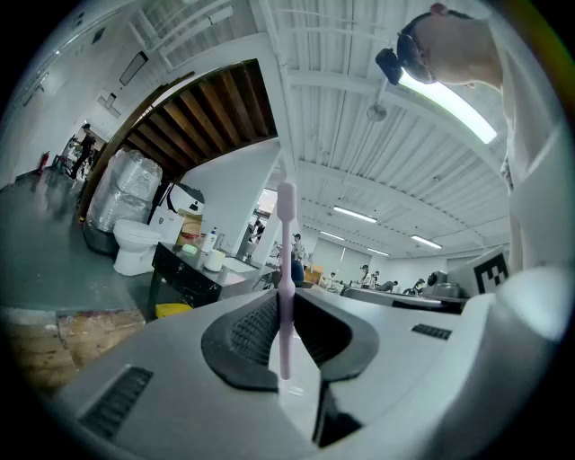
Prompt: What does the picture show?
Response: A fisheye view of a gripper with dark pads holding a slim pale pink object in a large workshop-like room with people in it.

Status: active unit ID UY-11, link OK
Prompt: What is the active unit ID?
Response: The active unit ID is UY-11.

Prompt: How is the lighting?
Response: Bright, from overhead lights

Prompt: Is the point located at 214,261 in excess of 0.29 m from the lens?
Response: Yes

Prompt: Estimate depth: the spot at pixel 257,171. I need it in meters. Leave out the unit.
Response: 2.03

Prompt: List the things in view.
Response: A gripper, a slim pale pink object, a white toilet, plastic-wrapped items, a dark table with things on it, wooden stairs, ceiling lights and several people.

Prompt: If you measured straight from the spot at pixel 261,147 to the point located at 214,261 with a ruler, what would you get in meters? Leave out the unit.
Response: 2.19

